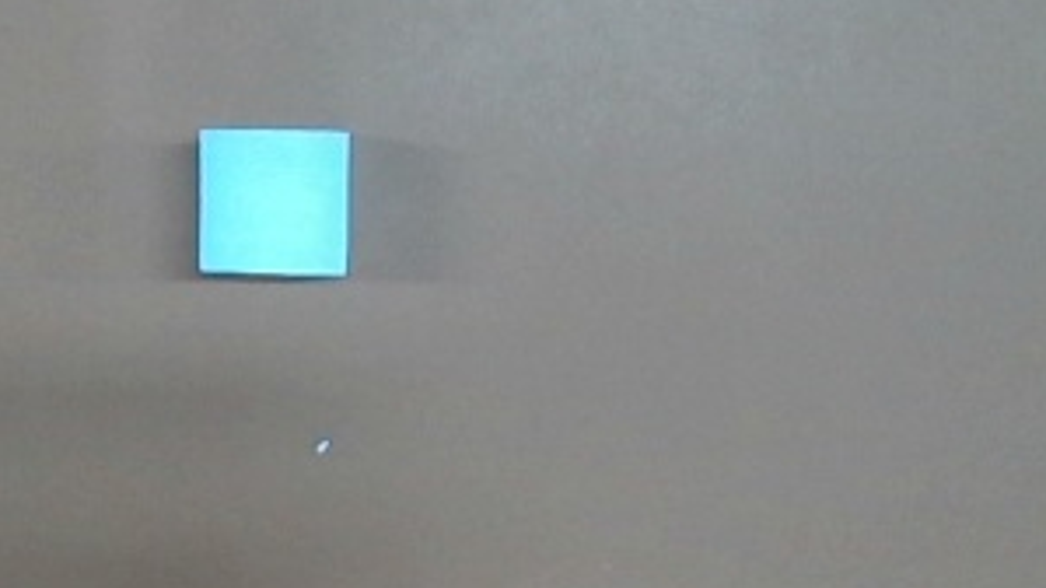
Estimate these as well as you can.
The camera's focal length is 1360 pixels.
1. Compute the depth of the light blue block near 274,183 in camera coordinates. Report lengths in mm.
About 553 mm from the camera.
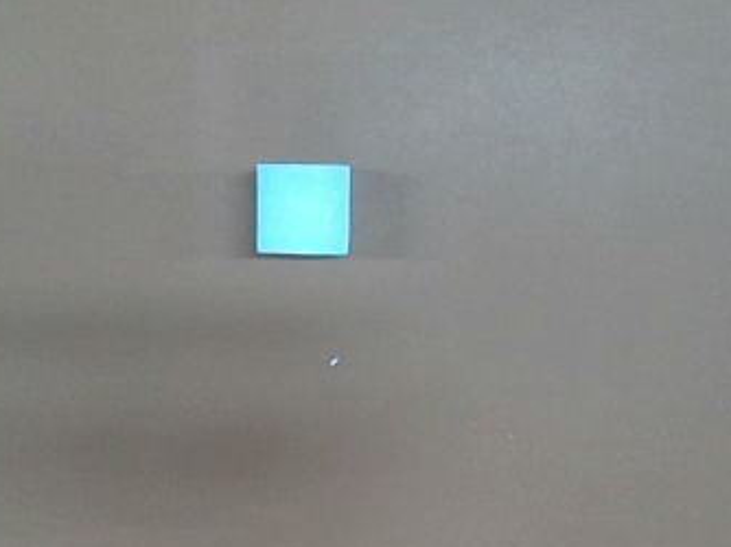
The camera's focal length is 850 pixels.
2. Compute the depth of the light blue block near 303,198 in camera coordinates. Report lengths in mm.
About 556 mm from the camera.
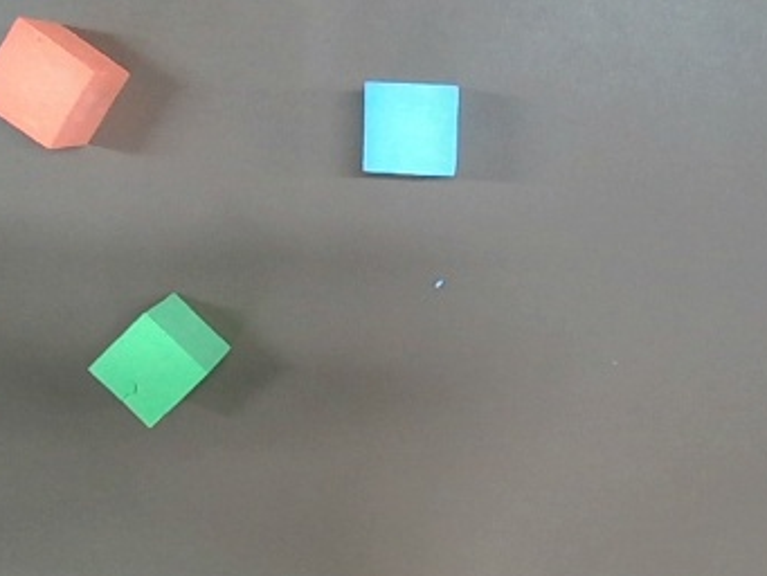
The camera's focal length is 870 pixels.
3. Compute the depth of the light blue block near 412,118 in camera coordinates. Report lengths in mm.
About 566 mm from the camera.
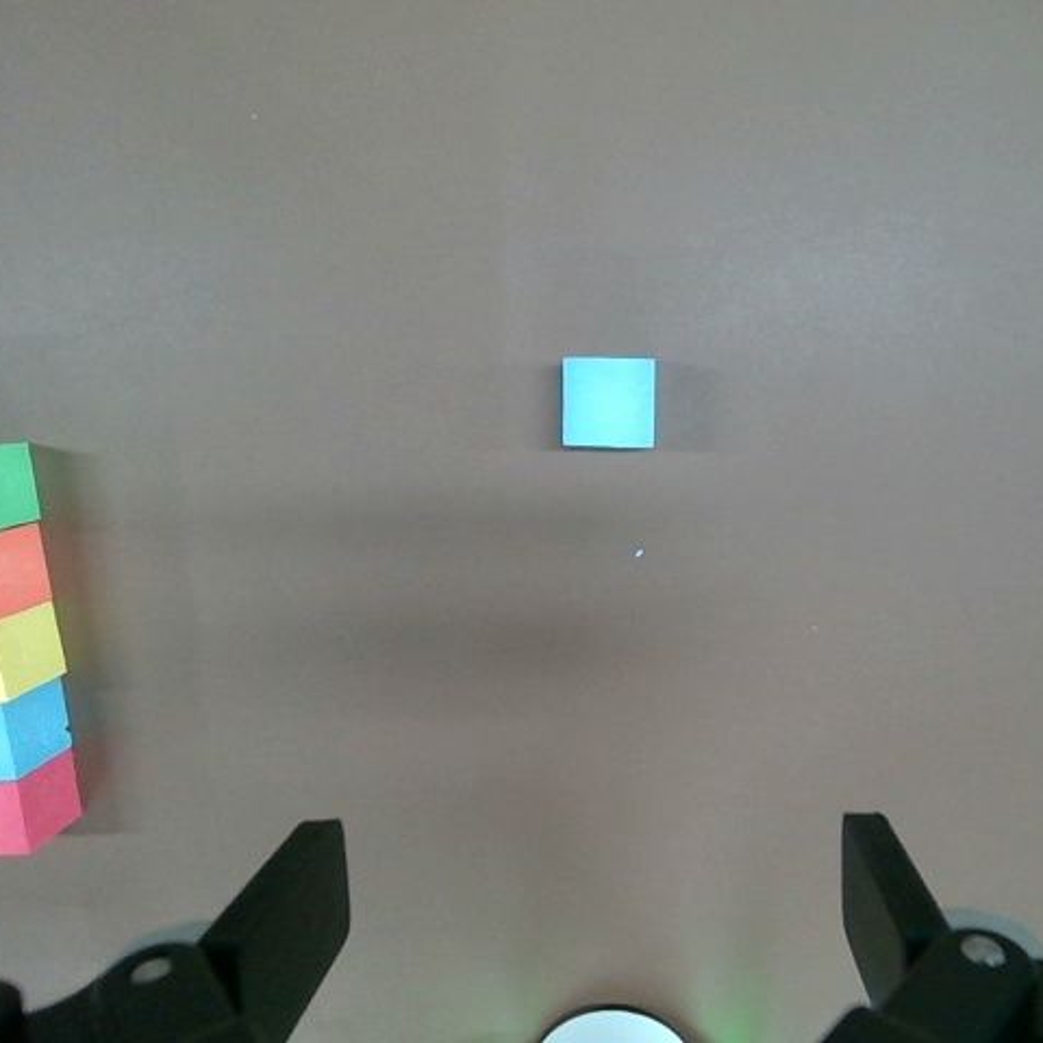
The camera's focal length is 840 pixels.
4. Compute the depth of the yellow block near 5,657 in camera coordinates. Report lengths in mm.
About 600 mm from the camera.
